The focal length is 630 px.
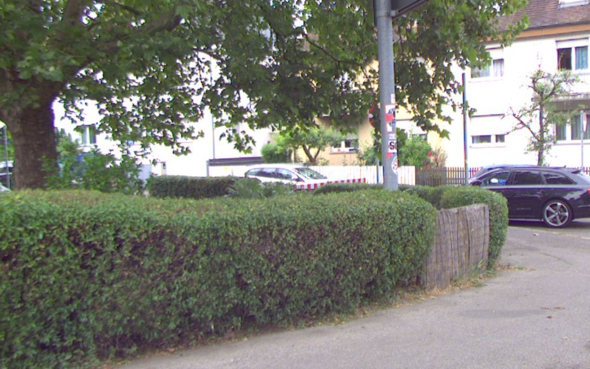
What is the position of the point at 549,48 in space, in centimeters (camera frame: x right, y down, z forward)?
(1077, -552, 2573)

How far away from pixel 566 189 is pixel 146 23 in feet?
34.9

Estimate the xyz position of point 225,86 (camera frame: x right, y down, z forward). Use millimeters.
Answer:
(-871, -1204, 8082)

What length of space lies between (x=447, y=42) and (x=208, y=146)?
92.5 feet

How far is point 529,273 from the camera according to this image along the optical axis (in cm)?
787

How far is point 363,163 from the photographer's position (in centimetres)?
2672

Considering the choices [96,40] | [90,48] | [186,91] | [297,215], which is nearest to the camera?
[297,215]

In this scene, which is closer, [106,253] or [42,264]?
[42,264]

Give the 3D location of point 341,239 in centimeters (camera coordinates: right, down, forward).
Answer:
(40, 44, 525)

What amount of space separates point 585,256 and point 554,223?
19.7 ft

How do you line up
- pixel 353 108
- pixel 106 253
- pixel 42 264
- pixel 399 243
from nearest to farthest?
pixel 42 264 → pixel 106 253 → pixel 399 243 → pixel 353 108

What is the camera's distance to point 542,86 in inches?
899

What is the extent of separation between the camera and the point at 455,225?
277 inches

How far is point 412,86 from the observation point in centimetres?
924

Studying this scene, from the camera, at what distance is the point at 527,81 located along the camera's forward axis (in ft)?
86.4

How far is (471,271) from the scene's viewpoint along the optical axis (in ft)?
23.9

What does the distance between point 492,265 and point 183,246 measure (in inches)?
189

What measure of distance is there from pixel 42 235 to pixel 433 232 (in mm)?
3843

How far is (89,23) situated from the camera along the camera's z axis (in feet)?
27.2

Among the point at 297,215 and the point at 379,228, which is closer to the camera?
the point at 297,215

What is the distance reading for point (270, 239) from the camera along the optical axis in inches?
189

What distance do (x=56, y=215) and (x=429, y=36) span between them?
6.44 metres

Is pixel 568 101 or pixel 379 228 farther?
pixel 568 101
